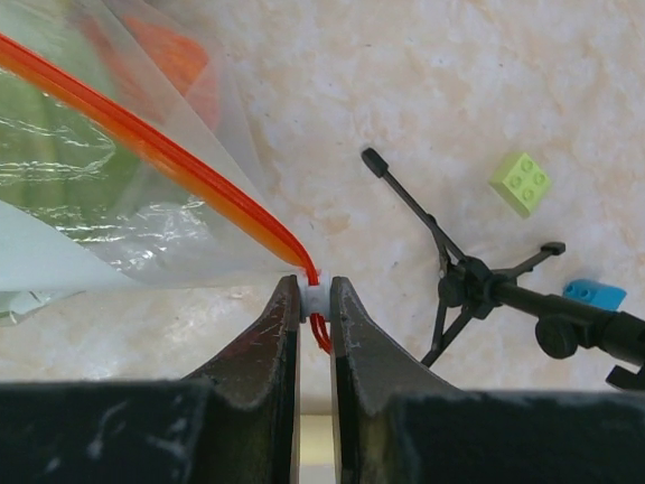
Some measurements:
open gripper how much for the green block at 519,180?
Approximately 1.7 in
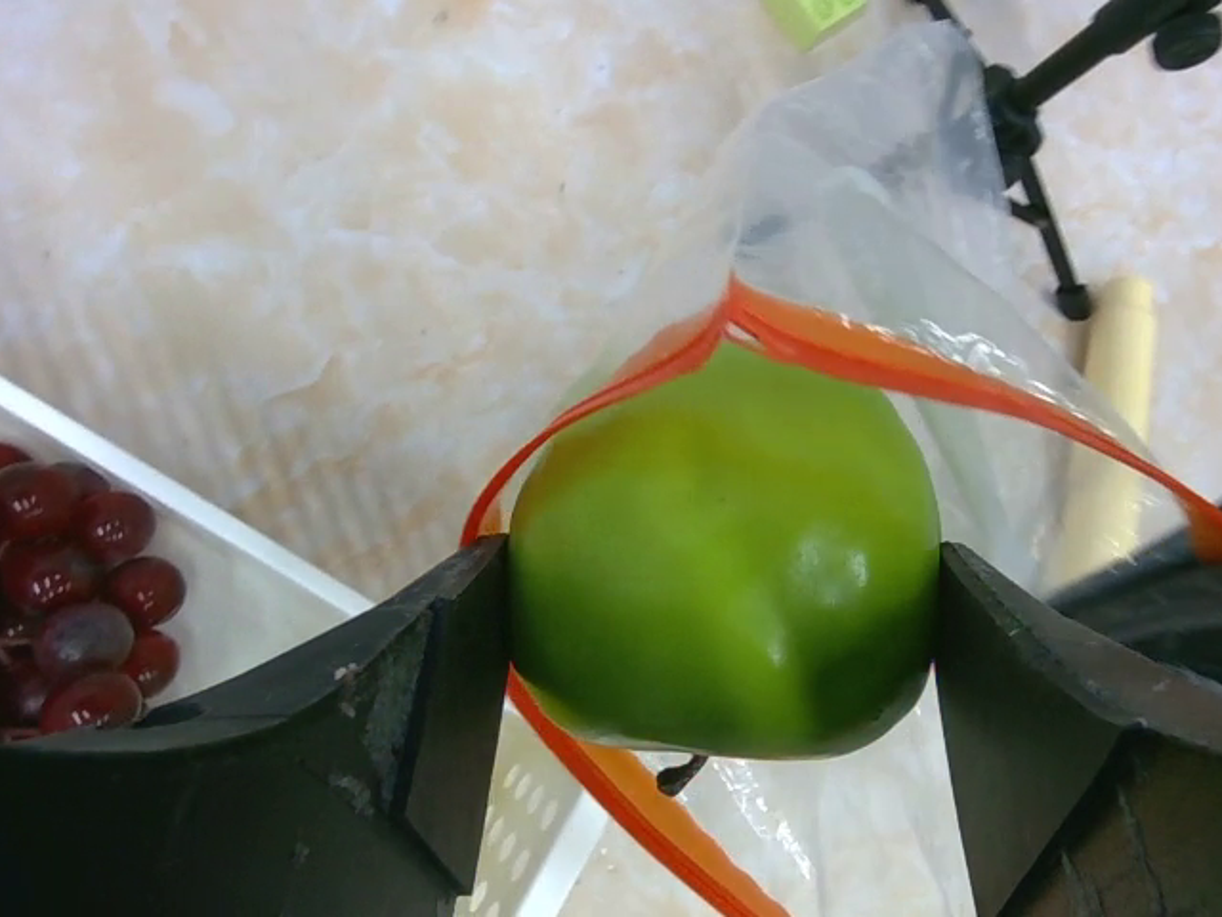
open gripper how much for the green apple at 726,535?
Approximately 2.7 in
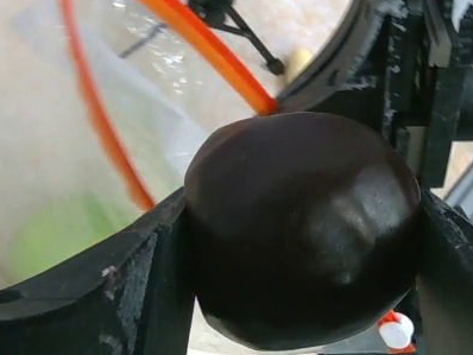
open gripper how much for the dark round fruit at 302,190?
Approximately 2.1 in
